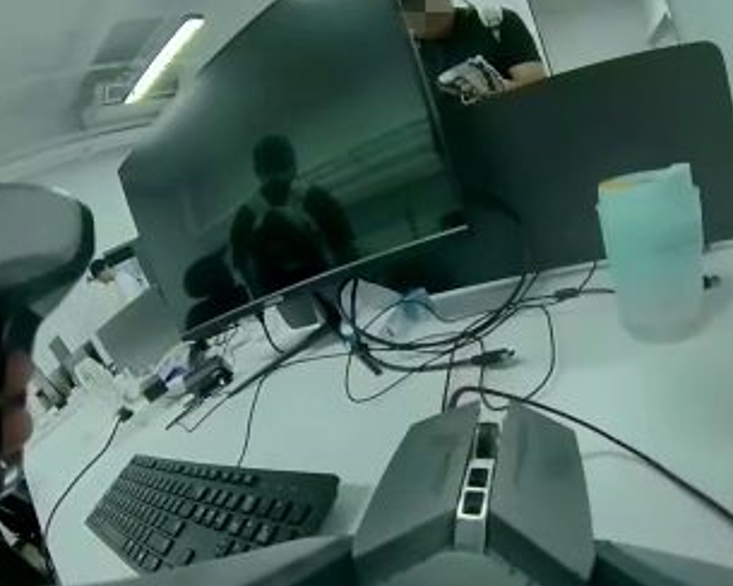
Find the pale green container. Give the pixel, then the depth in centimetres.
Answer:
x=654, y=248, 21 centimeters
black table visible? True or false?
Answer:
False
